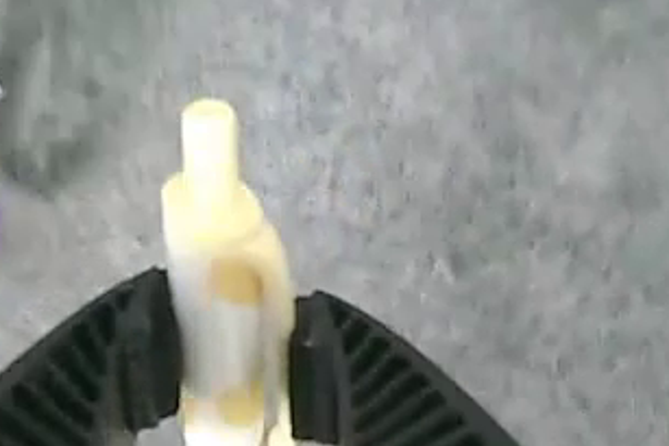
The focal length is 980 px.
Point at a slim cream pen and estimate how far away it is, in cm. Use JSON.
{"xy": [225, 257], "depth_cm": 11.5}
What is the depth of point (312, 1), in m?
0.24
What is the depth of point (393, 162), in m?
0.25
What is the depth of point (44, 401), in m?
0.10
